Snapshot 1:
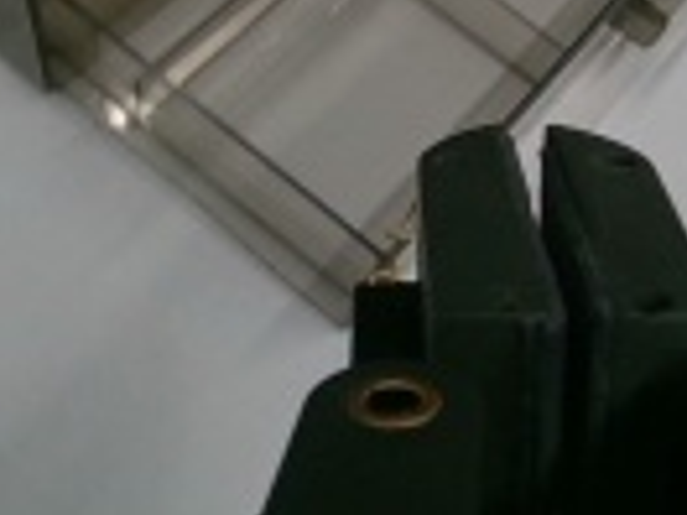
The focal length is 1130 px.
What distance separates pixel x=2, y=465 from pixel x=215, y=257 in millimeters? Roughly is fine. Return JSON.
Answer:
{"value_mm": 59}
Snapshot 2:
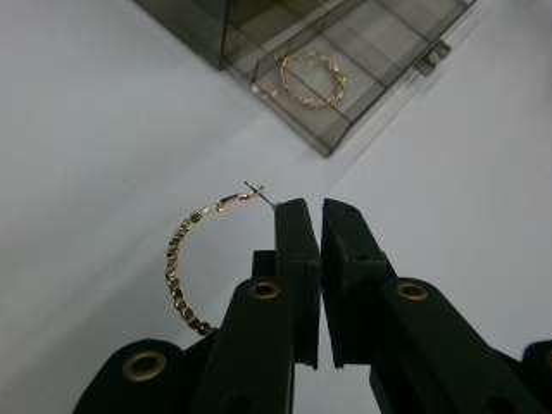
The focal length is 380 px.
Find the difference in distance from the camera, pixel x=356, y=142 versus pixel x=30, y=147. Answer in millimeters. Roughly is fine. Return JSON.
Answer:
{"value_mm": 46}
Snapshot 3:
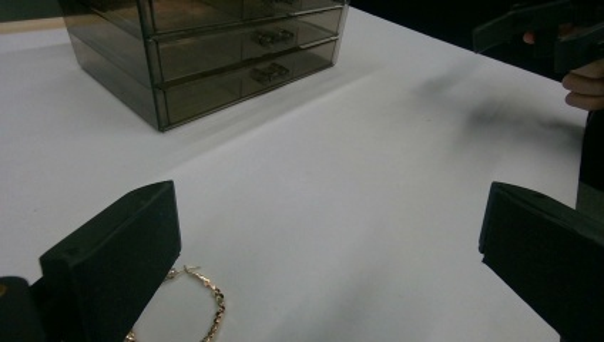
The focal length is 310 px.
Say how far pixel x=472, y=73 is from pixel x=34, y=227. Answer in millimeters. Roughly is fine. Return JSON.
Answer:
{"value_mm": 505}
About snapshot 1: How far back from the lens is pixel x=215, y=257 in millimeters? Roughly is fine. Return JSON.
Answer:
{"value_mm": 249}
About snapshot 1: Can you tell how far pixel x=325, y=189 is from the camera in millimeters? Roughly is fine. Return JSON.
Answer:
{"value_mm": 258}
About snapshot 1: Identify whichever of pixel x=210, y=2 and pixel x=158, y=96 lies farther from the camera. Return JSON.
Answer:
{"value": "pixel x=210, y=2"}
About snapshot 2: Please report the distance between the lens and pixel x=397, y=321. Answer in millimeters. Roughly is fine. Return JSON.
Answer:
{"value_mm": 64}
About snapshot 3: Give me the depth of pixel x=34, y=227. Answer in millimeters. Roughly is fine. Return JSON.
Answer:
{"value_mm": 166}
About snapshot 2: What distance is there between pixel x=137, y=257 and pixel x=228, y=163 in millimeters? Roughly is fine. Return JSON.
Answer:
{"value_mm": 70}
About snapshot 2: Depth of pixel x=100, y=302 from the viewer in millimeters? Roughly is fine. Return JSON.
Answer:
{"value_mm": 166}
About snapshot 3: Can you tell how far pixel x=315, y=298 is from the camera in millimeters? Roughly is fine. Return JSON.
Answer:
{"value_mm": 164}
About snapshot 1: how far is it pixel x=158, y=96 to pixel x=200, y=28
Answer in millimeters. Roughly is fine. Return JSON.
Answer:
{"value_mm": 41}
